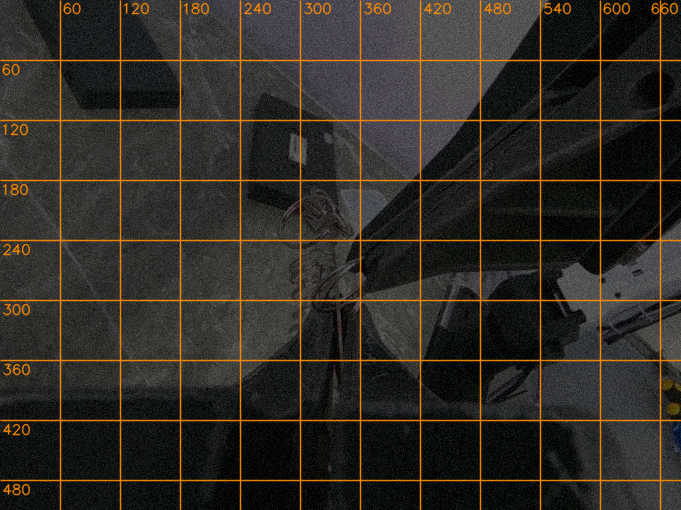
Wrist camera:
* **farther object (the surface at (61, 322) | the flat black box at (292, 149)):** the flat black box at (292, 149)
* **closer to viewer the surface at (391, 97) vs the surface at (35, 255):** the surface at (35, 255)
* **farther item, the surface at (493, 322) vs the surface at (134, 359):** the surface at (493, 322)
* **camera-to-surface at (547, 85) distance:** 11cm
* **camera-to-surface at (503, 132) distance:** 11cm
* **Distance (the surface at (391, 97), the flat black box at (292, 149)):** 22cm
